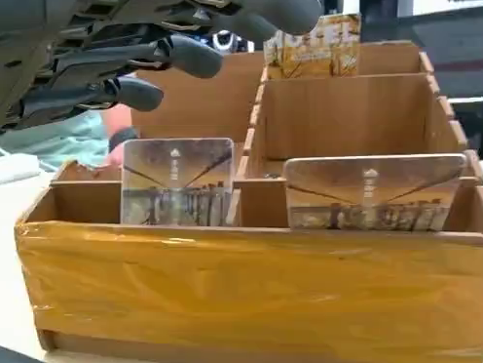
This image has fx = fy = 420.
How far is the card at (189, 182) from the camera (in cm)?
21.6
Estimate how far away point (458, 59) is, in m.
1.219
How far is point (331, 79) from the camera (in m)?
0.266
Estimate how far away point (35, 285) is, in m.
0.206
